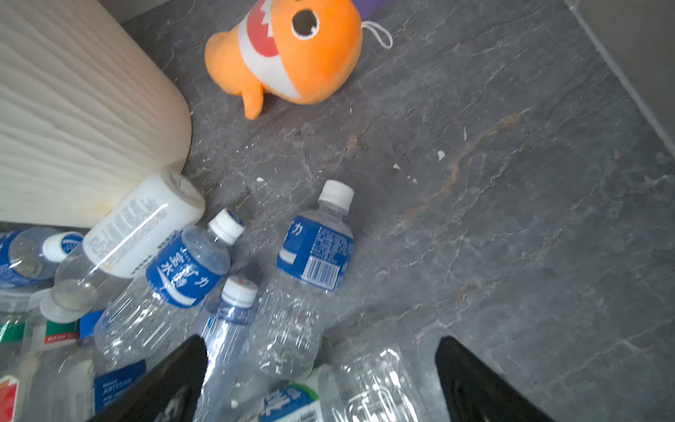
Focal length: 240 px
(1) What's the z-distance of the spot at pixel (472, 396) from the camera?
[1] 22.1cm [2] 7.3cm [3] 38.4cm [4] 12.7cm
Solution: [2] 7.3cm
(2) Estimate the distance from the camera to the spot at pixel (600, 312).
[1] 29.5cm [2] 43.0cm [3] 20.2cm
Solution: [3] 20.2cm
(3) Is the spot at pixel (138, 87) more distant from the camera than 58cm?
[1] No [2] Yes
Solution: [1] No
(4) Check: the spot at pixel (553, 311) nearer than 10cm to camera?
[1] Yes [2] No
Solution: [2] No
(5) Range to the spot at pixel (571, 323)?
[1] 20.4cm [2] 159.1cm [3] 80.3cm [4] 40.5cm
Solution: [1] 20.4cm
